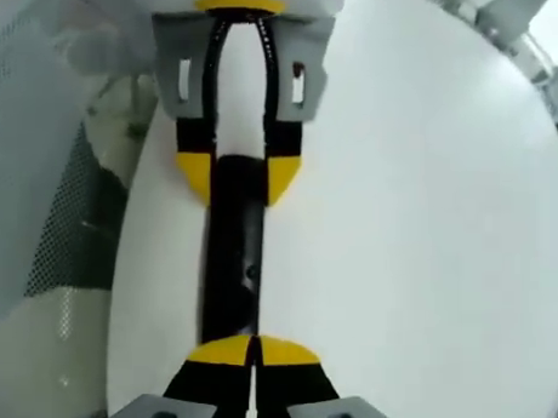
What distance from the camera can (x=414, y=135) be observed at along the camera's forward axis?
24.7 cm

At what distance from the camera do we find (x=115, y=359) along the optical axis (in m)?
0.139

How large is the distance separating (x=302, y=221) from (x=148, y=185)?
4.83 inches

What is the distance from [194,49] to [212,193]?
98 mm

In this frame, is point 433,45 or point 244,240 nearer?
point 244,240

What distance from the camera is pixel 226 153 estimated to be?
20.0 cm

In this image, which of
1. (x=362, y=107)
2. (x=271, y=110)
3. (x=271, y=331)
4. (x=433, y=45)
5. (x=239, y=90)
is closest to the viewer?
(x=271, y=110)

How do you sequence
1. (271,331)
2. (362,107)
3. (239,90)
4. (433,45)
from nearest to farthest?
(271,331)
(239,90)
(362,107)
(433,45)

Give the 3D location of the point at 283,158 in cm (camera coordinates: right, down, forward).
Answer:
(0.3, -3.2, 15.9)

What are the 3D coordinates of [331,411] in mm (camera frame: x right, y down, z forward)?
(16, 52, 51)

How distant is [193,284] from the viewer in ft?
0.551

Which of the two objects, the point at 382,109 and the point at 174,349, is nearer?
the point at 174,349

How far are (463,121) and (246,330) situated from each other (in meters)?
0.372

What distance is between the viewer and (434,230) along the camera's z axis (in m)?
0.219

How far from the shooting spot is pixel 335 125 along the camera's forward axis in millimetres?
228

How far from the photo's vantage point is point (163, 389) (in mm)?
140

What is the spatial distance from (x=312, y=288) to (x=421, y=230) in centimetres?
12.1

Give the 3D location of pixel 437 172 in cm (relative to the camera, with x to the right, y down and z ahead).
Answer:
(17.3, -3.9, 23.9)

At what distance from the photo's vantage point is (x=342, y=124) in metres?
0.230

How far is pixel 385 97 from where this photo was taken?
10.01 inches

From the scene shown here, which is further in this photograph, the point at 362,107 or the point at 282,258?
the point at 362,107

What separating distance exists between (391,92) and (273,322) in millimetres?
271

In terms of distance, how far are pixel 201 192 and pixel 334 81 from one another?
18.4 cm
